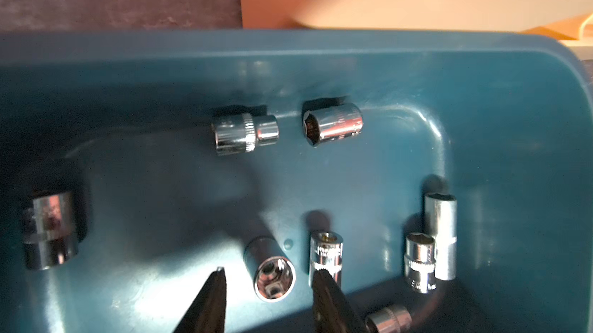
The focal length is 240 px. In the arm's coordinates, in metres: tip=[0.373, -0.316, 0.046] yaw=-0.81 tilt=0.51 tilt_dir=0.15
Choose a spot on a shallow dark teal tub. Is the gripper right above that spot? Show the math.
Shallow dark teal tub: at (156, 225)
Going straight down, the gripper lands at: (258, 260)
Offset right in the image ≈ -0.045 m
Offset up in the image ≈ 0.015 m
Image right, in the arm's axes = (cos(yaw), sin(yaw)) = (cos(-0.81), sin(-0.81)) = (0.689, -0.724)
Image up, in the arm's axes = (-sin(yaw), cos(yaw)) = (0.724, 0.689)
Move = offset right · image right + offset up · image up = -0.045 · (0.689, -0.724) + 0.015 · (0.724, 0.689) = (-0.020, 0.043) m
New position = tip + move = (0.373, -0.316) + (-0.020, 0.043) = (0.353, -0.273) m
Length of the move = √((-0.020)² + 0.043²) = 0.047 m
Lined up (within 0.02 m)? 0.047 ≥ 0.02, so no
